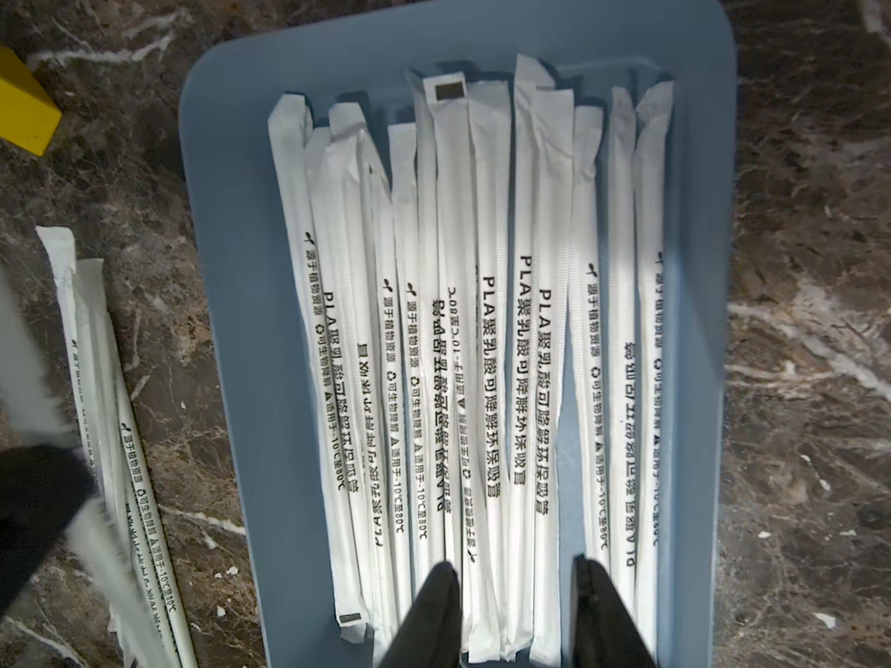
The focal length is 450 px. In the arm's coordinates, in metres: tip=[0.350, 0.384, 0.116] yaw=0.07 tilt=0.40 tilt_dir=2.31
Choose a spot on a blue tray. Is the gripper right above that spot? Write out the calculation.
Blue tray: pixel (630, 26)
Going straight down, the gripper lands at: (569, 420)
Gap right in the image ~ 0.017 m
Gap up in the image ~ 0.131 m
Image right, in the arm's axes = (cos(yaw), sin(yaw)) = (cos(0.07), sin(0.07)) = (0.998, 0.070)
Image up, in the arm's axes = (-sin(yaw), cos(yaw)) = (-0.070, 0.998)
Move = gap right * image right + gap up * image up = 0.017 * (0.998, 0.070) + 0.131 * (-0.070, 0.998) = (0.008, 0.132) m
Target = tip + move = (0.350, 0.384) + (0.008, 0.132) = (0.358, 0.516) m
Distance to move = sqrt(0.008**2 + 0.132**2) = 0.132 m
Lined up (within 0.02 m)? 0.132 >= 0.02, so no
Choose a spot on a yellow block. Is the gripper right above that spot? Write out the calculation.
Yellow block: pixel (10, 101)
Going straight down, the gripper lands at: (569, 420)
Gap right in the image ~ -0.272 m
Gap up in the image ~ 0.129 m
Image right, in the arm's axes = (cos(yaw), sin(yaw)) = (cos(0.07), sin(0.07)) = (0.998, 0.070)
Image up, in the arm's axes = (-sin(yaw), cos(yaw)) = (-0.070, 0.998)
Move = gap right * image right + gap up * image up = -0.272 * (0.998, 0.070) + 0.129 * (-0.070, 0.998) = (-0.280, 0.110) m
Target = tip + move = (0.350, 0.384) + (-0.280, 0.110) = (0.070, 0.494) m
Distance to move = sqrt((-0.280)**2 + 0.110**2) = 0.301 m
Lined up (within 0.02 m)? 0.301 >= 0.02, so no
